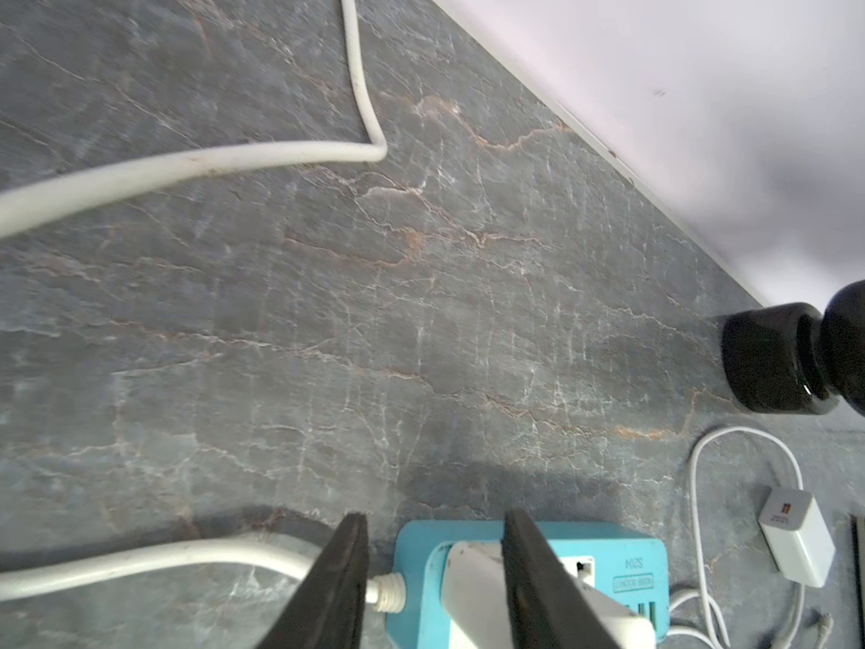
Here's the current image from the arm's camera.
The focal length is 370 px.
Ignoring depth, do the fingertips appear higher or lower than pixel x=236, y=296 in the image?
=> The fingertips are lower in the image.
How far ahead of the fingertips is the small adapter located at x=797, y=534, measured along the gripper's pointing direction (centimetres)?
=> 13.2 centimetres or so.
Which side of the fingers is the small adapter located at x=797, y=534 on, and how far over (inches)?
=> Should be 11.8 inches to the right.
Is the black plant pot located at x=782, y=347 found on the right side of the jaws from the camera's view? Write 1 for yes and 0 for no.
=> 1
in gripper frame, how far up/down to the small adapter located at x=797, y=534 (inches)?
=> The up/down offset of the small adapter located at x=797, y=534 from the tool axis, in the gripper's own frame, is 7.5 inches down.
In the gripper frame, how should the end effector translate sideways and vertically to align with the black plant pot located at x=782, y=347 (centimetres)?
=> The gripper should go 29.2 centimetres to the right and 6.5 centimetres down.
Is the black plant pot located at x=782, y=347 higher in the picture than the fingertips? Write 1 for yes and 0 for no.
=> 1.
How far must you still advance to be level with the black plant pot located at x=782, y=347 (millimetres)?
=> Looks like 199 millimetres.
